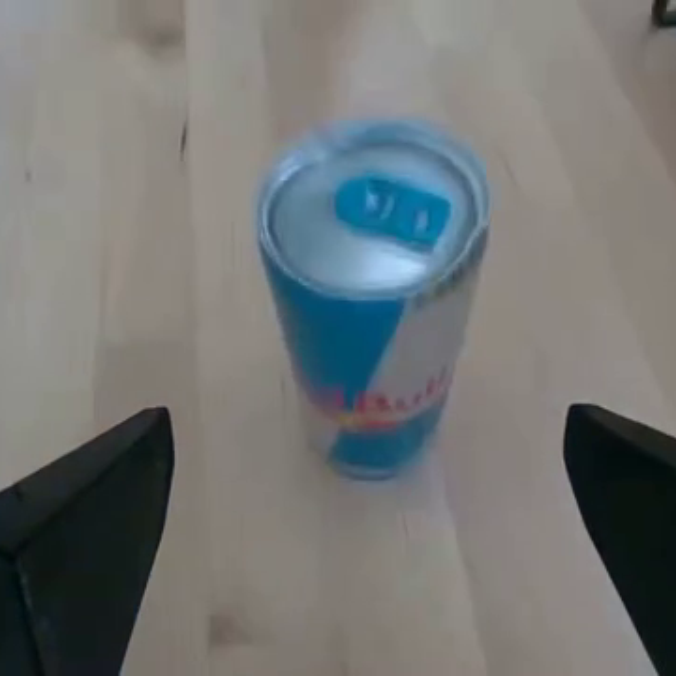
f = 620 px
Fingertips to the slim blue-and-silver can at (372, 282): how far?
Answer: 1.6 in
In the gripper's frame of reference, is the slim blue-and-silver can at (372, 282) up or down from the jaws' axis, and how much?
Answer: up by 0.8 in
